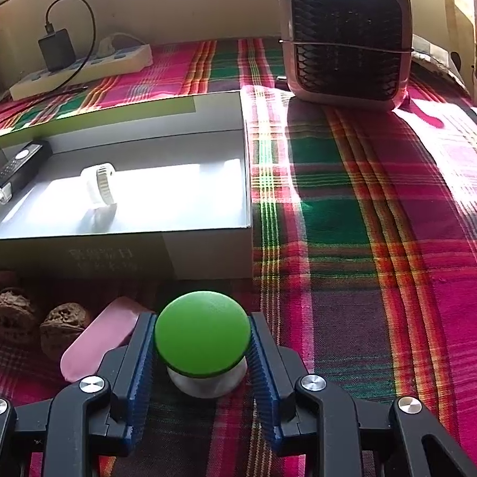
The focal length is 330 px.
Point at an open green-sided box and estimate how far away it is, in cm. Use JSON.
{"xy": [94, 258], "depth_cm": 15.4}
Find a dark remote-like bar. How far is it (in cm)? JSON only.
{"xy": [17, 168], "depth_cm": 23.8}
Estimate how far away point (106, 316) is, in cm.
13.3
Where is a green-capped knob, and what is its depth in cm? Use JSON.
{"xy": [202, 335], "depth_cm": 10.7}
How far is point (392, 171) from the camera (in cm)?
19.8
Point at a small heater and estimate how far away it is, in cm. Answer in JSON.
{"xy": [347, 43], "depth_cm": 21.5}
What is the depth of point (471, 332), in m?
0.113
